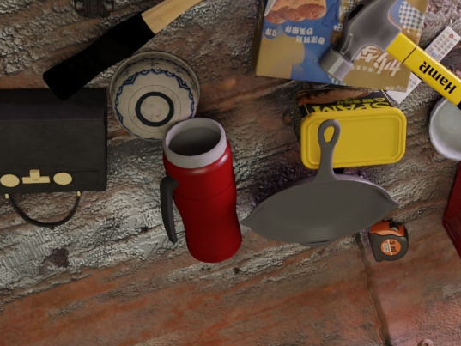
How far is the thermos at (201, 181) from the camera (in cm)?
101.9
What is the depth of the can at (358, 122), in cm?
104.4
